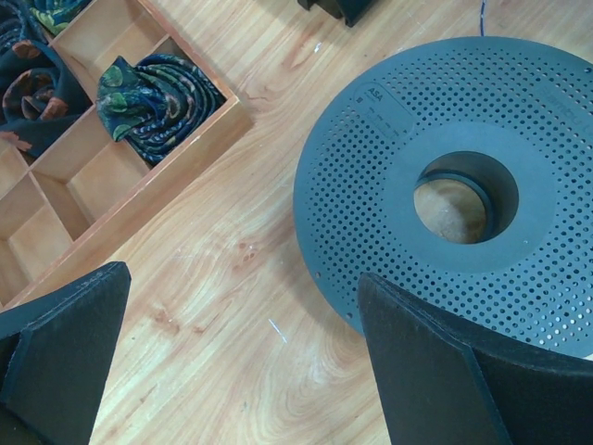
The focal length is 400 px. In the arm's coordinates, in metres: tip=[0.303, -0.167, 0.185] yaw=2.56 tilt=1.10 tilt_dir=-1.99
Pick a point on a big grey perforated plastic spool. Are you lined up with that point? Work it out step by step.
Big grey perforated plastic spool: pixel (500, 99)
Spot straight below the gripper: (310, 295)
Error right in the image: about 0.122 m
Error up in the image: about 0.110 m
Image right, in the arm's axes = (cos(yaw), sin(yaw)) = (cos(2.56), sin(2.56)) = (-0.836, 0.549)
Image up, in the arm's axes = (-sin(yaw), cos(yaw)) = (-0.549, -0.836)
Move = error right * image right + error up * image up = 0.122 * (-0.836, 0.549) + 0.110 * (-0.549, -0.836) = (-0.162, -0.025) m
Goal = tip + move = (0.303, -0.167) + (-0.162, -0.025) = (0.141, -0.192) m
Distance to move = sqrt((-0.162)^2 + (-0.025)^2) = 0.164 m
Lined up (within 0.02 m)? 0.164 >= 0.02, so no
